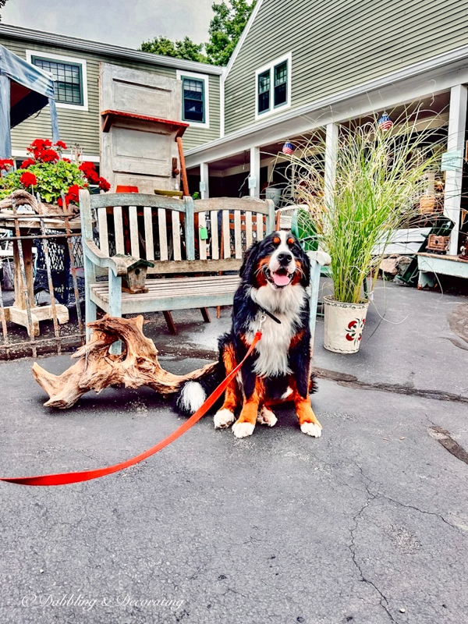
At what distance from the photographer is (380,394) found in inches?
105

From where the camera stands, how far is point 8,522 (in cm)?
142

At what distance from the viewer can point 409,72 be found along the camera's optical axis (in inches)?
268

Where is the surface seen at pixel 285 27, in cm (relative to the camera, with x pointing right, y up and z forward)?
(143, 796, 1196)

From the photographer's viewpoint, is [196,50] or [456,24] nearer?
[456,24]

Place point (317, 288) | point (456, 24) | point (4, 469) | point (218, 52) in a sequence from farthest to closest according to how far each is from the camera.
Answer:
1. point (218, 52)
2. point (456, 24)
3. point (317, 288)
4. point (4, 469)

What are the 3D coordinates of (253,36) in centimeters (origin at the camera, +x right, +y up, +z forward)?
(61, 849, 1316)

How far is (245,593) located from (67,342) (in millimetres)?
3012

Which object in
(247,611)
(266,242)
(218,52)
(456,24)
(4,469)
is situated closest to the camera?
(247,611)

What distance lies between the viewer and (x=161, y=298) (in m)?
2.84

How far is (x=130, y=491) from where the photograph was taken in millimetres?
1608

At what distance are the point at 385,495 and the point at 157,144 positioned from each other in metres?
6.96

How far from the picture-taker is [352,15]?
10.1 metres

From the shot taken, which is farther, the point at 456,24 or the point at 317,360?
the point at 456,24

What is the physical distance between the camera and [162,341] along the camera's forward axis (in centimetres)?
385

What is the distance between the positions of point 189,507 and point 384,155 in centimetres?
277

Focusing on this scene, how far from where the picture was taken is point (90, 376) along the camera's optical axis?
2352 mm

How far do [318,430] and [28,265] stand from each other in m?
3.18

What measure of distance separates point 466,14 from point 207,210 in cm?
786

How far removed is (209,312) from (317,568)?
13.1 ft

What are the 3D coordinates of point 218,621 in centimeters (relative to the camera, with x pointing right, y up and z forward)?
(-4, -77, 106)

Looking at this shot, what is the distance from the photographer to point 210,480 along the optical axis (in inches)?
66.7

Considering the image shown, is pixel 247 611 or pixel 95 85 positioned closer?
pixel 247 611
